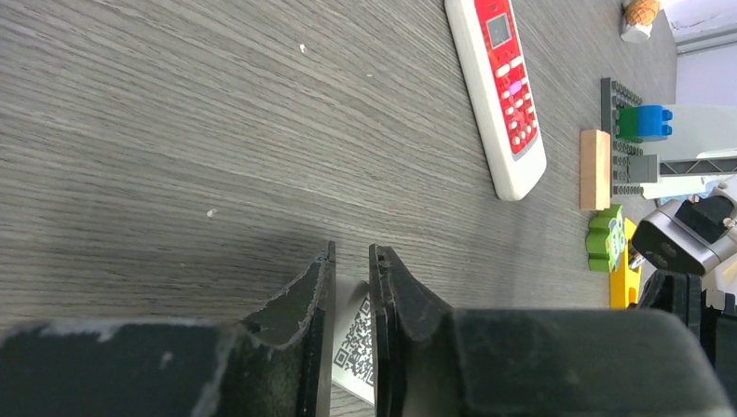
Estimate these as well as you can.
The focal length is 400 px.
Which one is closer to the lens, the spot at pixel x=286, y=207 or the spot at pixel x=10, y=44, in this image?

The spot at pixel x=10, y=44.

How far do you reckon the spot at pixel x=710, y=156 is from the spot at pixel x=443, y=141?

38.3 centimetres.

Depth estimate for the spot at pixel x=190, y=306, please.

12.6 centimetres.

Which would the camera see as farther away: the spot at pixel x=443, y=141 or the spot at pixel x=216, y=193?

The spot at pixel x=443, y=141.

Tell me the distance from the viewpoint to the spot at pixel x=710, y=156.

42.5 centimetres.

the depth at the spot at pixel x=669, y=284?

18.8 centimetres.

